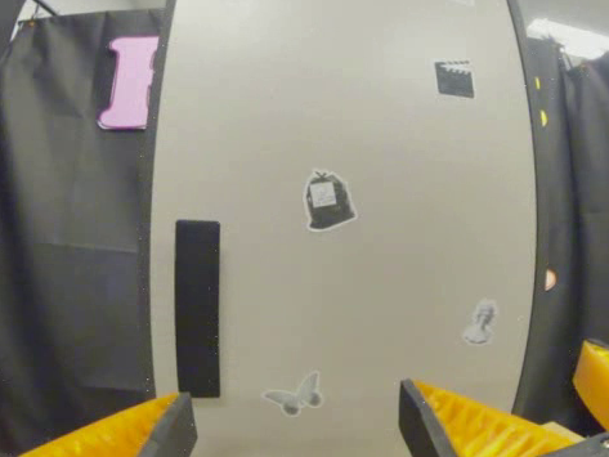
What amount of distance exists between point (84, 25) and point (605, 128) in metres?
1.758

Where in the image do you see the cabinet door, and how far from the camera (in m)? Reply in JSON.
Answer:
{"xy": [345, 223], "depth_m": 0.358}

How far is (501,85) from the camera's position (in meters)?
0.387

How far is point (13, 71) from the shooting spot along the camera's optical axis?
92.3 centimetres

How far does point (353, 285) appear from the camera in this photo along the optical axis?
0.359 m

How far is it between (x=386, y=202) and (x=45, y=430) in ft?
3.682

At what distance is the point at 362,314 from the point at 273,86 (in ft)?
0.807

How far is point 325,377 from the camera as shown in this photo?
1.172 feet

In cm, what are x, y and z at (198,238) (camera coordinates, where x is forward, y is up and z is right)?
(33.6, -1.1, -8.8)

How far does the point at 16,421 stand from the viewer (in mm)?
799

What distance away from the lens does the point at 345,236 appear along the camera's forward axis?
14.08 inches

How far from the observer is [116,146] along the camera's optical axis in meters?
1.000

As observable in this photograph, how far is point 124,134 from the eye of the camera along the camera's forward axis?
1010 mm

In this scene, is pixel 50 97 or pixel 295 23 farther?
pixel 50 97

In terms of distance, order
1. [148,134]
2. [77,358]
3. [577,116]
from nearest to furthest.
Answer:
[148,134]
[77,358]
[577,116]

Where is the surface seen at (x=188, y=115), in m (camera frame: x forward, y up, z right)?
(0.339, 0.112, -0.102)

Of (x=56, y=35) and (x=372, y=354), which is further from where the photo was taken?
(x=56, y=35)

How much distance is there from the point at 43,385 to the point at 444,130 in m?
1.122
